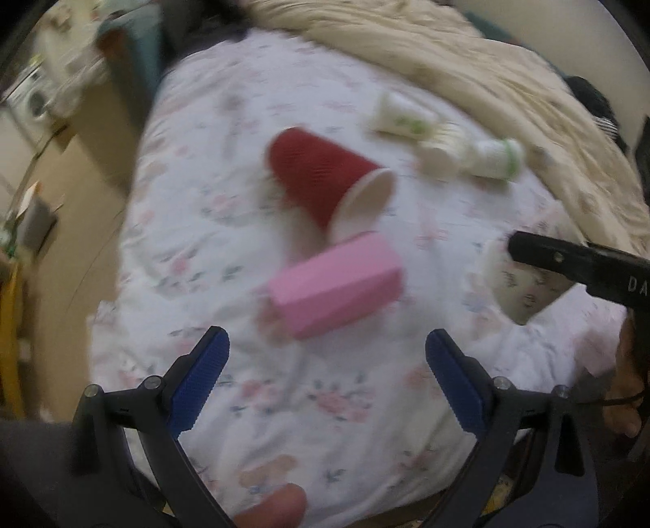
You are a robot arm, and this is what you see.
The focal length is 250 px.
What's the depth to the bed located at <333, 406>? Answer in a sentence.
It's about 18.0cm away.
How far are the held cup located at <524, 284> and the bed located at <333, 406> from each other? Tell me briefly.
About 16.8cm, straight-line.
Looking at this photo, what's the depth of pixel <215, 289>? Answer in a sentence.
It's roughly 21.0cm from the lens.
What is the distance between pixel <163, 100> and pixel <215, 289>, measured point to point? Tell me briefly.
36.9cm or so.
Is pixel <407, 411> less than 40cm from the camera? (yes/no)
yes
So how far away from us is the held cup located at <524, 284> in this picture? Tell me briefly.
Approximately 11.7cm.
